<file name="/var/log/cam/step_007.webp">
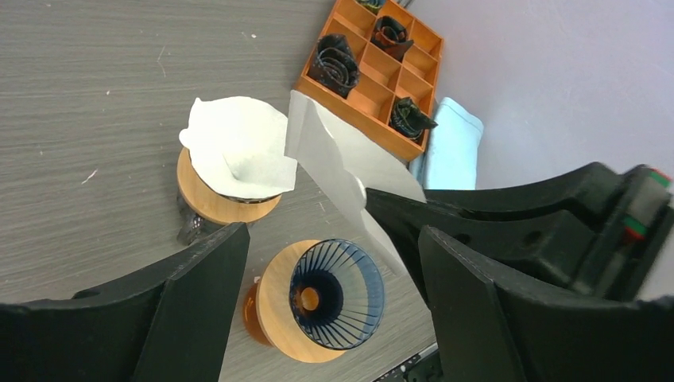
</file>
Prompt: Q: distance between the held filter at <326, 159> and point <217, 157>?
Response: 0.168 m.

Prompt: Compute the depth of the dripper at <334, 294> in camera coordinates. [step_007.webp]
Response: 0.362 m.

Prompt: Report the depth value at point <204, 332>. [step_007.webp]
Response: 0.102 m.

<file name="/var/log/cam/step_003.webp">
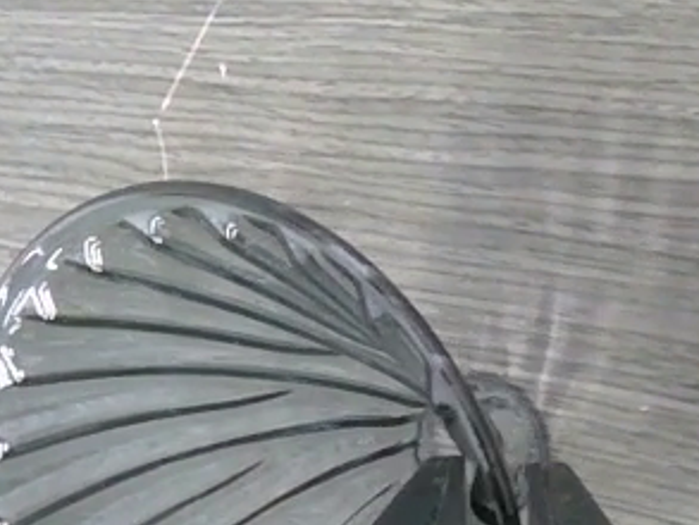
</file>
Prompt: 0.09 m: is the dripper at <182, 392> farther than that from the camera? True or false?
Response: True.

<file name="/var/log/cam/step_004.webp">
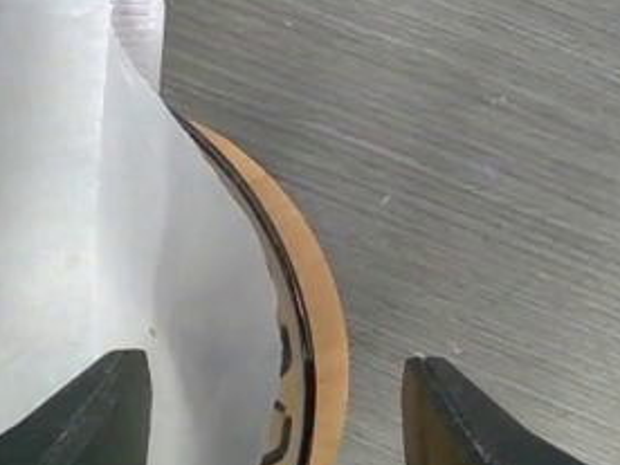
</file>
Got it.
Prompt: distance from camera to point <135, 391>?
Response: 0.132 m.

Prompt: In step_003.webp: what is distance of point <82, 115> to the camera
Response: 0.277 m.

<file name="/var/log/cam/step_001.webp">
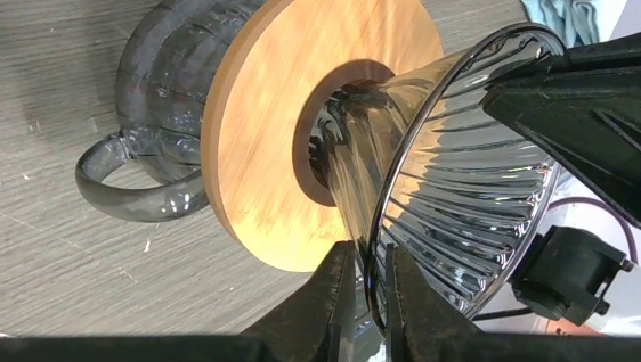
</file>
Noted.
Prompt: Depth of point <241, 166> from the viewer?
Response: 0.166 m.

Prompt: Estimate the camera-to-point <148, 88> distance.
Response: 0.218 m.

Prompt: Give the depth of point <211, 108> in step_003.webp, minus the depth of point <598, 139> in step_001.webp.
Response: 0.090 m.

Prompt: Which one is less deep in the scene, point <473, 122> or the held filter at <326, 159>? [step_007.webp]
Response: The held filter at <326, 159>.

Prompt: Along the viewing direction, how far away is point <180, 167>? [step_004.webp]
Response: 0.139 m.

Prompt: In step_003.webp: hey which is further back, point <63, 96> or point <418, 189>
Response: Point <63, 96>.

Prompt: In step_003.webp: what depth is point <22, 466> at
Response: 0.171 m.

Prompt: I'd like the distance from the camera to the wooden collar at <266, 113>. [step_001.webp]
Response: 0.164 m.

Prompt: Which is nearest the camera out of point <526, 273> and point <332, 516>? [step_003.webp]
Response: Point <332, 516>.

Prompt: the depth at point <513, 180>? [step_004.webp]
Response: 0.314 m.

